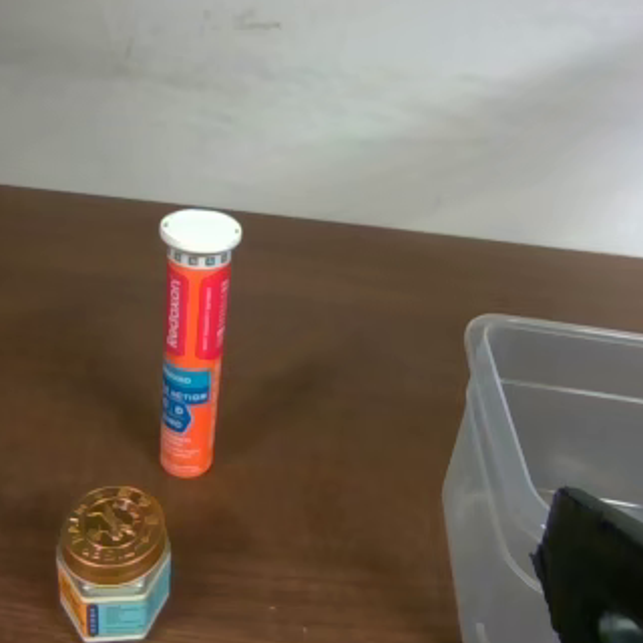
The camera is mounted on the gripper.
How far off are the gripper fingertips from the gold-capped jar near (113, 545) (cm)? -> approximately 15.7cm
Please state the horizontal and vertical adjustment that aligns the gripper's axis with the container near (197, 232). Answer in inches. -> left 0.6in, down 1.0in
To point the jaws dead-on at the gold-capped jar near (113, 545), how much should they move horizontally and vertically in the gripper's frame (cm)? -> left 4.3cm, down 11.3cm
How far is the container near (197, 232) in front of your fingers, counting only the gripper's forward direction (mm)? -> approximately 190mm
